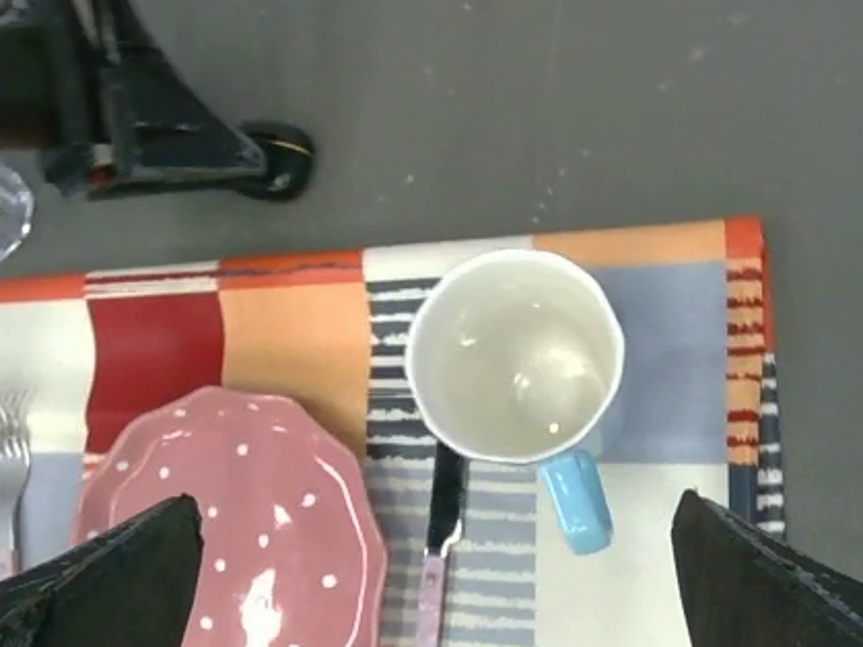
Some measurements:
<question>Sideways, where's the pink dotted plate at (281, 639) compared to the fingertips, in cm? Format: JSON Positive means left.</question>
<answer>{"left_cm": 8.7}</answer>
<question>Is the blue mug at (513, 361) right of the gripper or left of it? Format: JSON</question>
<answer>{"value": "right"}</answer>
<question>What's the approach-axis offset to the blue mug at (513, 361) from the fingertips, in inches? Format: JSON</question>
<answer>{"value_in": 7.2}</answer>
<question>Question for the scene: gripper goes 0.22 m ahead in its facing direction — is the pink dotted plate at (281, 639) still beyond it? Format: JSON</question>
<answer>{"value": false}</answer>
